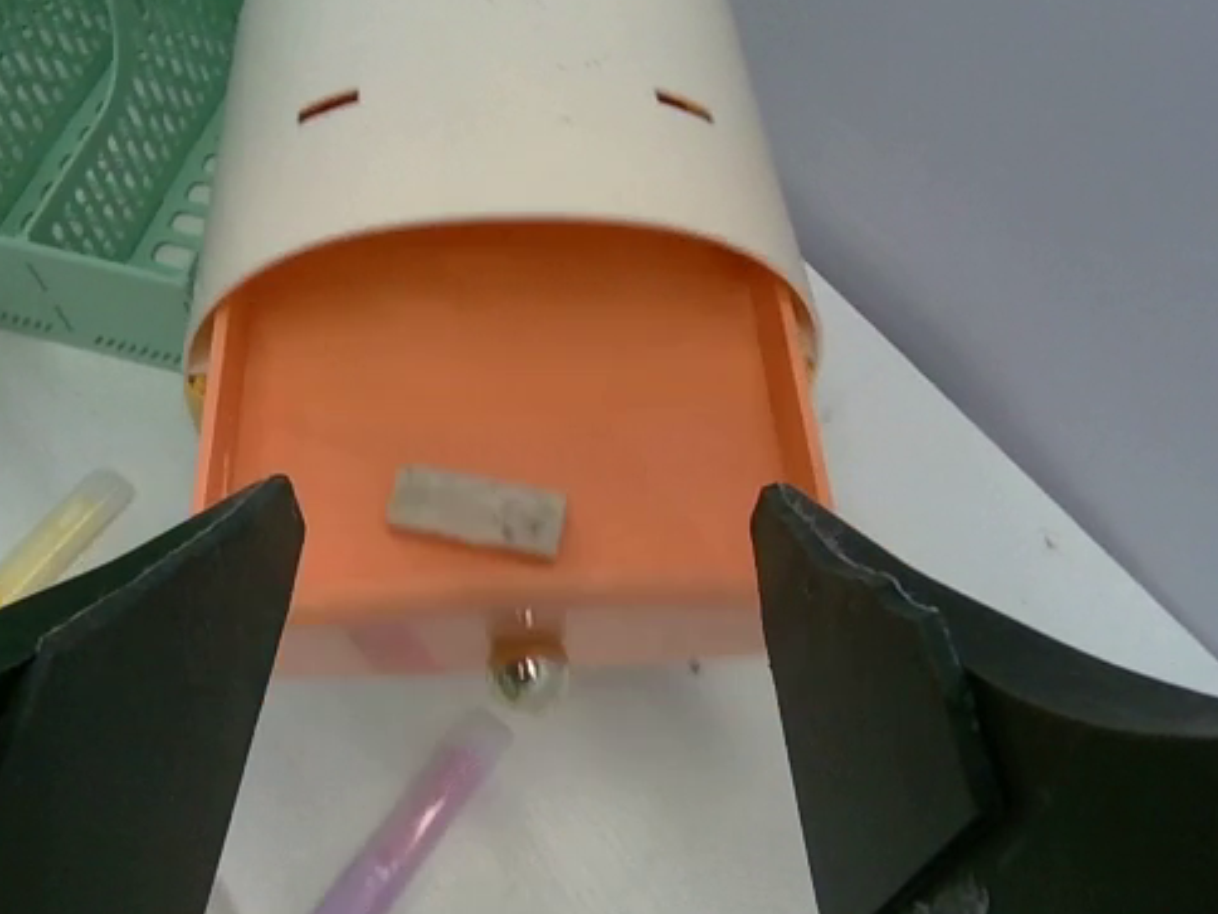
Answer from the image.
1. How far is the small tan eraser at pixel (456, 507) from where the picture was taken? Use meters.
0.303 meters
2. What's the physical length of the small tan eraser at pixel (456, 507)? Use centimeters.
5.4 centimeters
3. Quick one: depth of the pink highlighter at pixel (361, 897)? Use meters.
0.401 meters
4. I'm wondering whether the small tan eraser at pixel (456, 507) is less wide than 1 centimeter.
Nope
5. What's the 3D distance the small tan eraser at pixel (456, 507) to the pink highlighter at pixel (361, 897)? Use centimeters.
20.3 centimeters
